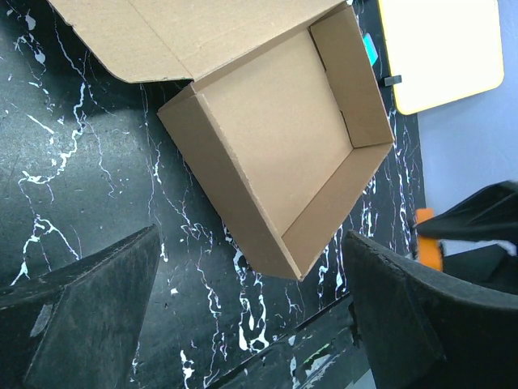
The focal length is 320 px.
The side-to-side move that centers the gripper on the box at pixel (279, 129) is 3 cm right.
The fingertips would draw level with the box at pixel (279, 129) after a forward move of 21 cm.
